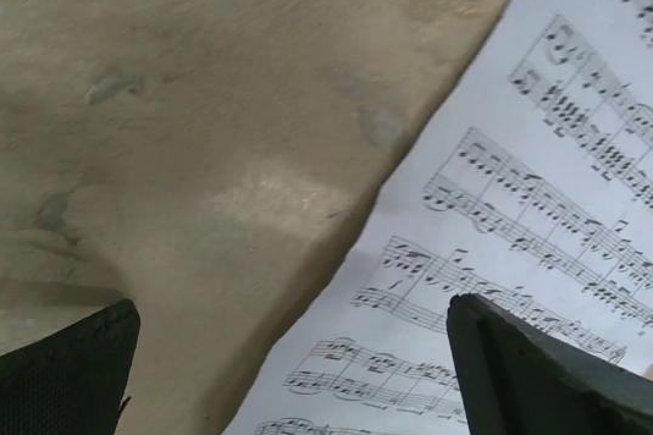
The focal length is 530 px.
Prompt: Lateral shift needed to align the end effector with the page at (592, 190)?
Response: Measured left/right from the fingertips, the page at (592, 190) sits 109 mm to the right.

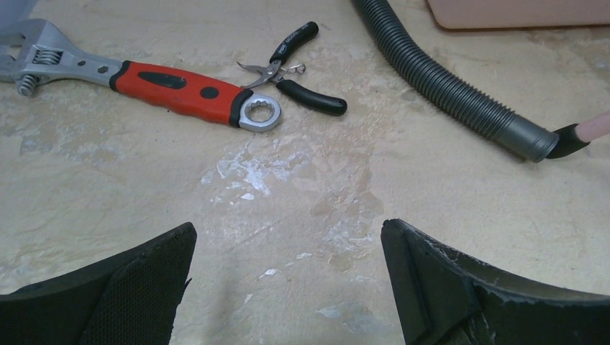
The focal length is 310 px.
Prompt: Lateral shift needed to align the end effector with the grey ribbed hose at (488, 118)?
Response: Measured left/right from the fingertips, the grey ribbed hose at (488, 118) sits 137 mm to the right.

